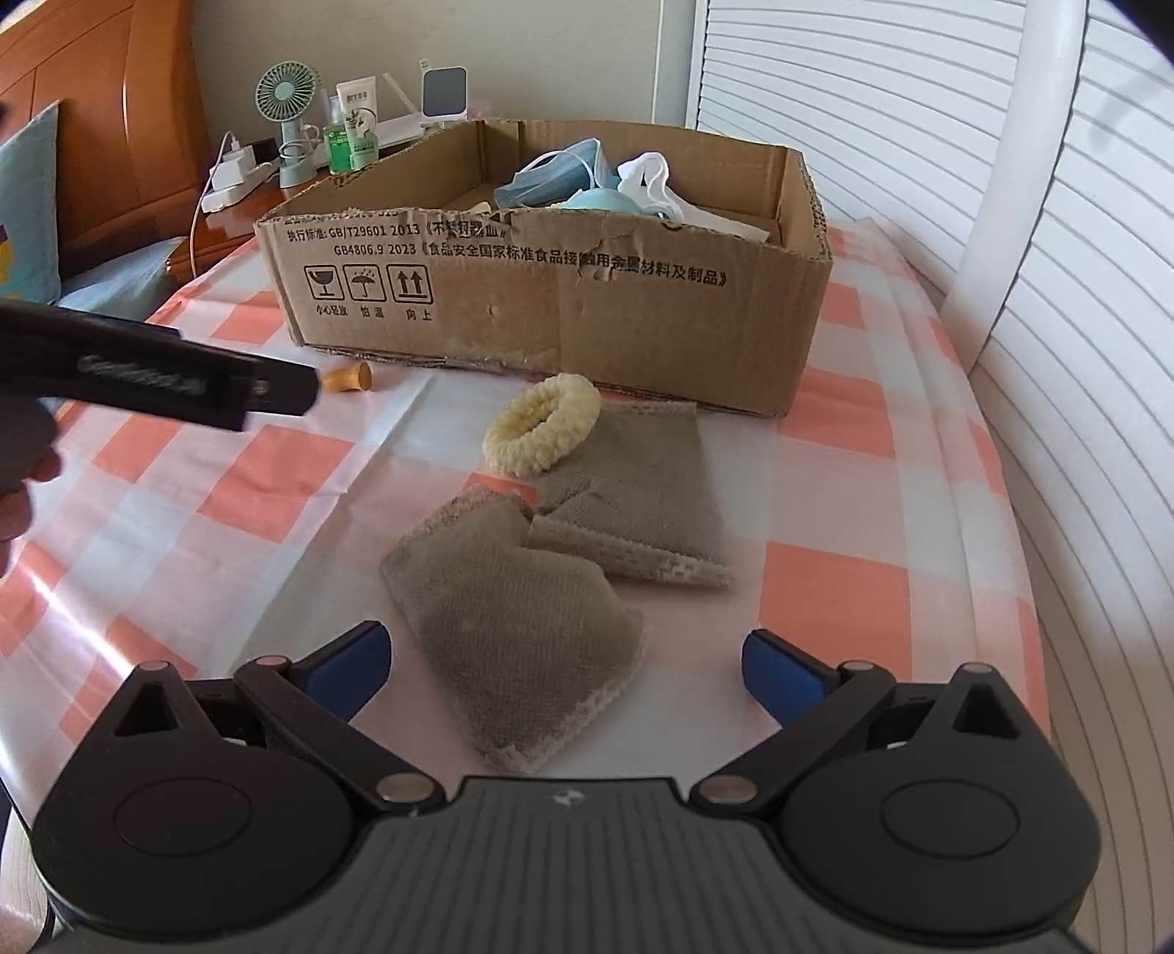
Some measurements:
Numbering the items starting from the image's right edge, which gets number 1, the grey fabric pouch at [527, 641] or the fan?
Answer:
the grey fabric pouch
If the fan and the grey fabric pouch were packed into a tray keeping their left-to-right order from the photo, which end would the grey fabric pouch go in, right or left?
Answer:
right
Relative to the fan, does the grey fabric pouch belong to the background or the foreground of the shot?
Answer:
the foreground
